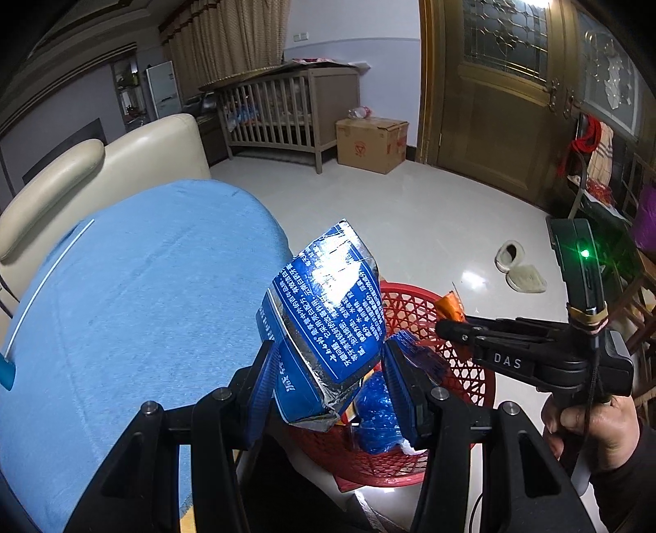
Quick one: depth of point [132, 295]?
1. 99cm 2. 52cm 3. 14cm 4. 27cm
4
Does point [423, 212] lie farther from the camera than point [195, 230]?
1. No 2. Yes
2
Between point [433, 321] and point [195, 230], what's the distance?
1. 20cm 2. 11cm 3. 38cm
3
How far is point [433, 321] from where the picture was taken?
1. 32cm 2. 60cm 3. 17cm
1
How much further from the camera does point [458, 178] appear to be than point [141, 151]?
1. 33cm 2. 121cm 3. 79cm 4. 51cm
2
